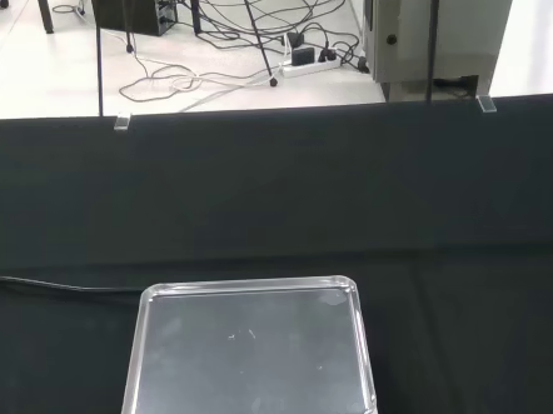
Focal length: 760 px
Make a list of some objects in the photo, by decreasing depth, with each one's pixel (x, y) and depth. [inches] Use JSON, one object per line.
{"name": "black power adapter", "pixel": [307, 55], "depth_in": 118.9}
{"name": "white power strip", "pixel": [288, 71], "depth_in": 116.4}

